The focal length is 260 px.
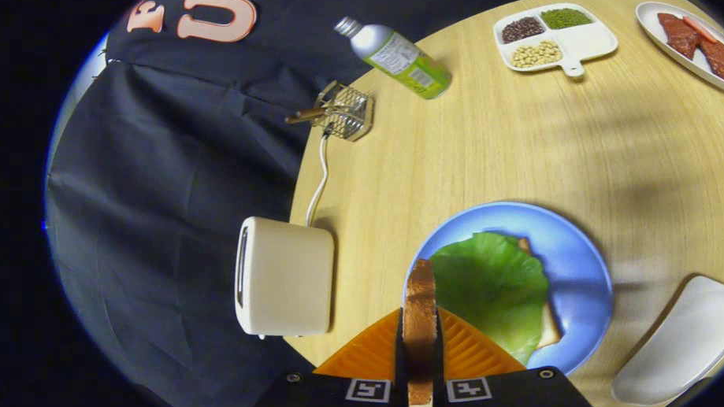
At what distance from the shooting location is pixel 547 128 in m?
0.204

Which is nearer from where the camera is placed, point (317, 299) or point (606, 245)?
point (606, 245)

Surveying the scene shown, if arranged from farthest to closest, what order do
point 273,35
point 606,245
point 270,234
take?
point 273,35
point 270,234
point 606,245

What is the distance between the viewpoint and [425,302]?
114mm

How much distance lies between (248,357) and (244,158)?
0.886 meters

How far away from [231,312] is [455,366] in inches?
35.36

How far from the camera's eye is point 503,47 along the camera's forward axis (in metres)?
0.251

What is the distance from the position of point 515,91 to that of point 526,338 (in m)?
0.306

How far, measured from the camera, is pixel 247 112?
95.8 centimetres

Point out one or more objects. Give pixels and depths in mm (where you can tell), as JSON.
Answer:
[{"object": "round blue plate", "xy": [586, 268], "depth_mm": 135}, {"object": "smooth white tray", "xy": [685, 342]}, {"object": "crinkled green leaf", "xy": [495, 283], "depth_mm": 184}, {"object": "wooden table", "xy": [491, 149], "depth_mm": 259}, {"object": "divided dish", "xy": [556, 39], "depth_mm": 182}, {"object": "cream toaster", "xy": [285, 277], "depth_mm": 388}]

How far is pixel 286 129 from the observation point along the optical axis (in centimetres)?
106.2

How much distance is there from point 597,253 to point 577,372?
0.134 meters

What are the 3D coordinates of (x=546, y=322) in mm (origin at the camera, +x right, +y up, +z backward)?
(140, -112, -146)

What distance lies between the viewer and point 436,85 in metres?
0.332

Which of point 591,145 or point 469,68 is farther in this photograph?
point 469,68

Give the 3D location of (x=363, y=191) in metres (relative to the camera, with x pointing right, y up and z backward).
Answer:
(0.002, 0.024, -0.453)

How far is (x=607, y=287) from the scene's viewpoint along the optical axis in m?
0.111

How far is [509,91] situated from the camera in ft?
0.826
